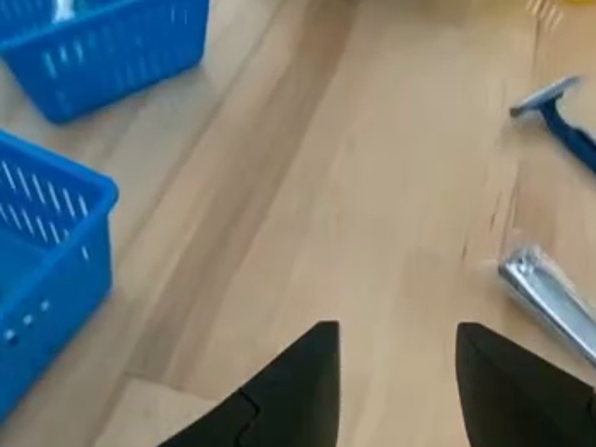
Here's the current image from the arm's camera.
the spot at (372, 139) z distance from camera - 29.0 cm.
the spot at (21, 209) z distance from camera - 23.3 cm.
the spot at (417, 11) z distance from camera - 36.2 cm.
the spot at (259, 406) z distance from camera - 7.1 cm.
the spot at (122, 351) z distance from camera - 21.9 cm.
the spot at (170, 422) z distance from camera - 20.2 cm.
